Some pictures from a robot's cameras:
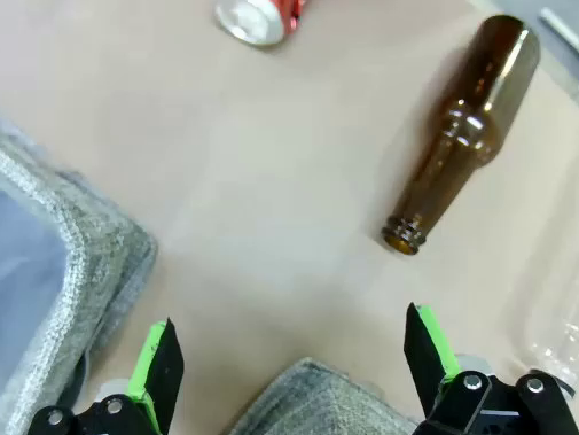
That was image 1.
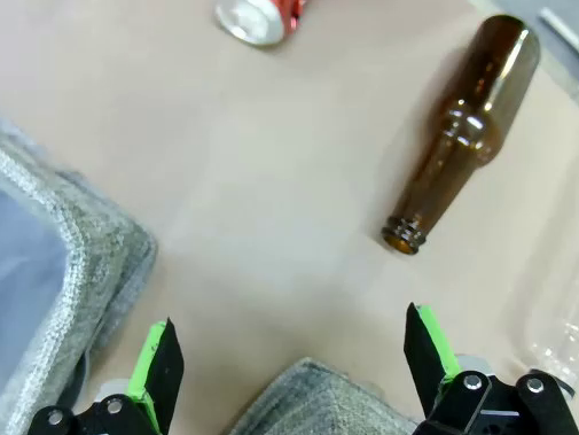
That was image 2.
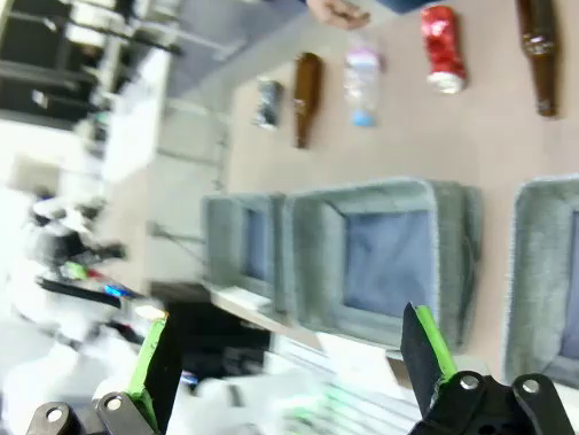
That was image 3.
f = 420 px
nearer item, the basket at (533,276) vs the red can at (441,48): The basket
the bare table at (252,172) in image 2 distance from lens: 10.1 inches
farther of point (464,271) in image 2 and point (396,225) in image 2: Point (464,271) in image 2
